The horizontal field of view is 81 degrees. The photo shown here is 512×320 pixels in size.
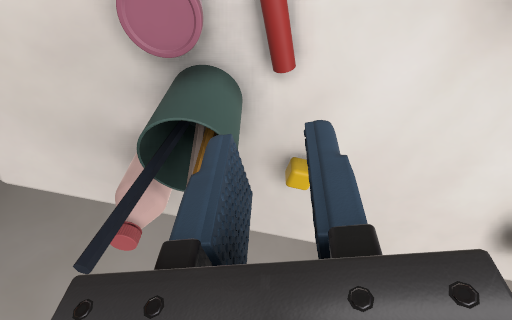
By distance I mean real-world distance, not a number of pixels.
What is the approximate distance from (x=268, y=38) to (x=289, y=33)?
0.020 meters

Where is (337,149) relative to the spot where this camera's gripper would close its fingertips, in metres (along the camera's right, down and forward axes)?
(0.019, -0.004, -0.030)

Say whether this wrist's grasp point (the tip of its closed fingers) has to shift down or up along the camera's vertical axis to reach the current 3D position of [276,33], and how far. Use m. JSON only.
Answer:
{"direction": "up", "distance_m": 0.118}

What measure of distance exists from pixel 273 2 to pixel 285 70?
0.064 m

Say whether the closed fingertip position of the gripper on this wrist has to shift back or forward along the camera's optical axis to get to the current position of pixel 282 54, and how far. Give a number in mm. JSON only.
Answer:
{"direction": "forward", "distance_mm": 160}

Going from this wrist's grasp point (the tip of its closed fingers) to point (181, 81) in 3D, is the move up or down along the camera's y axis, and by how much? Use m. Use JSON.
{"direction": "up", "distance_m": 0.079}

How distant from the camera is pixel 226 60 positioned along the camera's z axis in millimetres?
323

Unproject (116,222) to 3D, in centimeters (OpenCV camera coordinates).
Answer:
(-9.9, 4.4, 21.3)

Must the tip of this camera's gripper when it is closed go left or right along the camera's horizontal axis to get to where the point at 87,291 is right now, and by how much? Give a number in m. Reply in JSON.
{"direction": "left", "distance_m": 0.049}

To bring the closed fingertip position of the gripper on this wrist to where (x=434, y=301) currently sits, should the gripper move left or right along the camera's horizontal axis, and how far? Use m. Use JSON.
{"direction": "right", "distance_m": 0.024}

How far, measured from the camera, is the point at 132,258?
952 millimetres

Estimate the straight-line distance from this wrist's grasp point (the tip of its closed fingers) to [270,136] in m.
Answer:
0.258

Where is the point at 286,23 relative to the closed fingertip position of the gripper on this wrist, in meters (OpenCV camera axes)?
(0.019, -0.126, 0.144)

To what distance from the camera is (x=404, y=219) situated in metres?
0.487

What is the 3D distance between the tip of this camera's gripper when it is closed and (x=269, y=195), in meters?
0.336

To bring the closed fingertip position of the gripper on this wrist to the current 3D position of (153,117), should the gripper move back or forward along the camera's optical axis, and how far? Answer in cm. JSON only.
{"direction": "forward", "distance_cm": 12.8}

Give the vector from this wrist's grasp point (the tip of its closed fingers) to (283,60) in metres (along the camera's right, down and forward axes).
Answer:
(0.018, -0.099, 0.164)

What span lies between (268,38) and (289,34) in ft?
0.066

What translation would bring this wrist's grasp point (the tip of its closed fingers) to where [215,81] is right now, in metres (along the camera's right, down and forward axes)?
(-0.049, -0.080, 0.171)

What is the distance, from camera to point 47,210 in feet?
3.263
